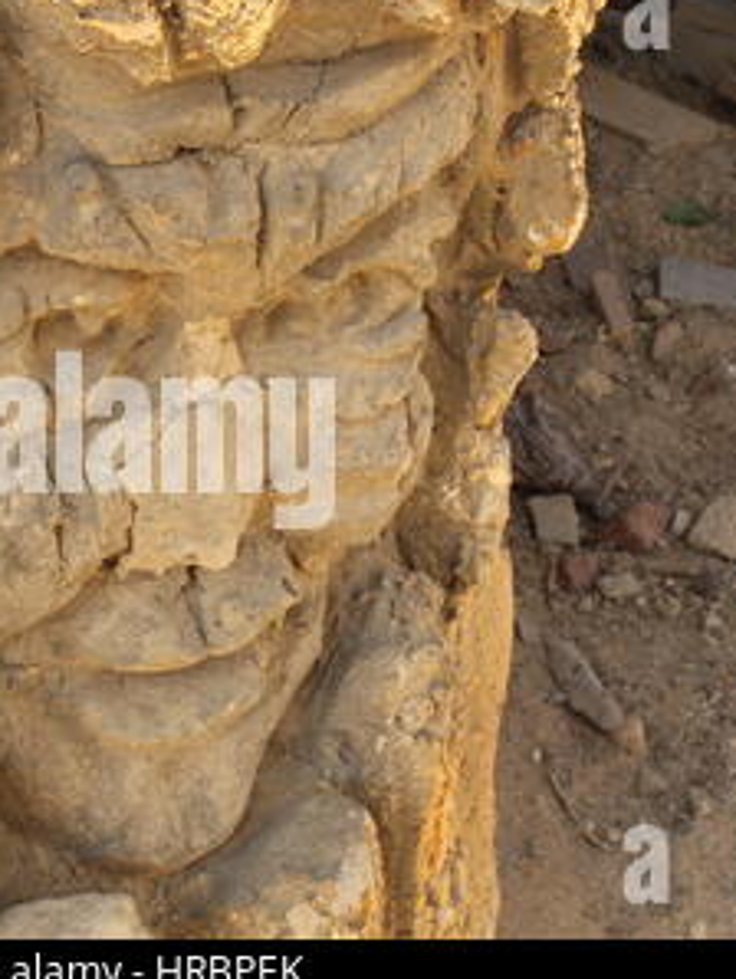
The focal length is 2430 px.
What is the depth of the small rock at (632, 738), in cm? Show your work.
Edges: (619, 723), (647, 750)
Physical span ≈ 6.6 cm
Span in pixels = √((647 − 619)² + (750 − 723)²) = 39 px
Distance = focal length × physical span / span in pixels = 2430 × 6.6 / 39 = 411.2 cm
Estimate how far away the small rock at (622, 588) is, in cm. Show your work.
Edges: (598, 590), (643, 582)
Physical span ≈ 8.2 cm
Span in pixels = √((643 − 598)² + (590 − 582)²) = 46 px
Distance = focal length × physical span / span in pixels = 2430 × 8.2 / 46 = 433.2 cm
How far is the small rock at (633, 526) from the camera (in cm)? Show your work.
Edges: (603, 526), (669, 526)
Physical span ≈ 12.1 cm
Span in pixels = 669 − 603 = 66 px
Distance = focal length × physical span / span in pixels = 2430 × 12.1 / 66 = 445.5 cm
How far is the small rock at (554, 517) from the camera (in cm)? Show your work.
Edges: (530, 520), (581, 520)
Physical span ≈ 9.4 cm
Span in pixels = 581 − 530 = 51 px
Distance = focal length × physical span / span in pixels = 2430 × 9.4 / 51 = 447.9 cm
